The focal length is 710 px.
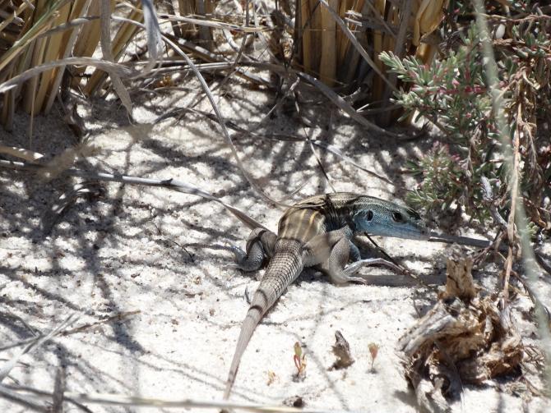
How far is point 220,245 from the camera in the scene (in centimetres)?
351

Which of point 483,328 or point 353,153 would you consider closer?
point 483,328

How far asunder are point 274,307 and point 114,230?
2.86 ft

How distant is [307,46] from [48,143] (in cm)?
160

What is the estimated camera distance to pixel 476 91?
10.2 ft

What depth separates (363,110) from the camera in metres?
4.34

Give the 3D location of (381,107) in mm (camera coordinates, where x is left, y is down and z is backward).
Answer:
(-642, -604, -4325)

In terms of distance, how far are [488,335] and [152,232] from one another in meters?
1.64

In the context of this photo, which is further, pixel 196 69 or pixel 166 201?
pixel 166 201

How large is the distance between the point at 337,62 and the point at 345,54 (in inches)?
2.8

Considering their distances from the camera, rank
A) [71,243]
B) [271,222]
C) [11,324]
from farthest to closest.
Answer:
[271,222]
[71,243]
[11,324]

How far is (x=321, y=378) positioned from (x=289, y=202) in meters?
1.49

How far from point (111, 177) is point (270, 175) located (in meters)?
1.11

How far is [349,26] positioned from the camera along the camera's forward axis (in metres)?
4.11

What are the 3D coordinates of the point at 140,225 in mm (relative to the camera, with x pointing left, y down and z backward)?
(660, 93, -3488)

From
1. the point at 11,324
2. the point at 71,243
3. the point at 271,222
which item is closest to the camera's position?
the point at 11,324

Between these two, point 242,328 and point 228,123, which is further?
point 228,123

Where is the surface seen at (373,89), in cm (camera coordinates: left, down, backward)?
(-60, -71, -434)

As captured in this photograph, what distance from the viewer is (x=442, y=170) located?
3.35 metres

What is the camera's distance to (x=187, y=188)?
3.10 meters

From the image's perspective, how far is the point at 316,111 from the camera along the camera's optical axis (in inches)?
175

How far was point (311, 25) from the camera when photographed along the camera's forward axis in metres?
4.20

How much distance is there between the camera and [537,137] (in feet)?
11.4
